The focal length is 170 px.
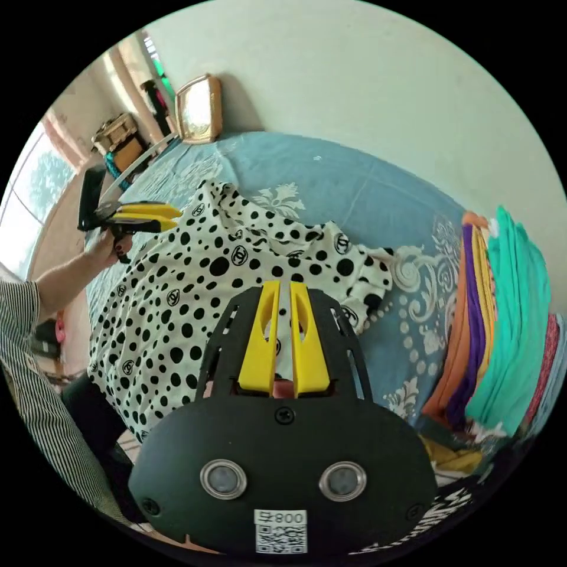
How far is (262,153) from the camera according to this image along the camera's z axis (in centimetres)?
49.8

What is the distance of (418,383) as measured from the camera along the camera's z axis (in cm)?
21.2

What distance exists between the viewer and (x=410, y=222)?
323 millimetres

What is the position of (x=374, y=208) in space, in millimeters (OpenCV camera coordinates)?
(225, -196, 349)

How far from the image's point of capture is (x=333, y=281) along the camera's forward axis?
30.1cm

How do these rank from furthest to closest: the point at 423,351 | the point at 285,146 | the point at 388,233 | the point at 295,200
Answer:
the point at 285,146
the point at 295,200
the point at 388,233
the point at 423,351

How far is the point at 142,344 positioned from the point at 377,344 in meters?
0.523

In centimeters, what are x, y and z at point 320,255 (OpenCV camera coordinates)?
(7.3, -6.3, 32.0)

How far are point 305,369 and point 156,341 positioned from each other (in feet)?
1.287

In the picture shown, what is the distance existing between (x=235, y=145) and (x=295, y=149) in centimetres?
30.3

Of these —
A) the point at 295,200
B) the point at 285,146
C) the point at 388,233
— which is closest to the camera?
the point at 388,233

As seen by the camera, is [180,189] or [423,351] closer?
[423,351]

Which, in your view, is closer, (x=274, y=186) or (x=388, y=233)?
(x=388, y=233)

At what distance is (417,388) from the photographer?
0.687ft

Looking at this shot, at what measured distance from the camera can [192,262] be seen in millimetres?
368

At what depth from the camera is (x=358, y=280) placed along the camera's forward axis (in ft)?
0.937

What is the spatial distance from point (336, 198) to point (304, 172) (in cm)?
14.5

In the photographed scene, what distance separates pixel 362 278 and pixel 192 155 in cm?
99.4

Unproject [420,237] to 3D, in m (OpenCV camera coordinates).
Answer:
(0.328, -0.121, 0.307)

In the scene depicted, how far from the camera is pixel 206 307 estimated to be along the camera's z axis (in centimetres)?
32.1

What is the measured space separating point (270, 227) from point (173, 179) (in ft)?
2.088

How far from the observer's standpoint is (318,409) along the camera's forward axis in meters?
0.046

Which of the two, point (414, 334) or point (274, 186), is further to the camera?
point (274, 186)
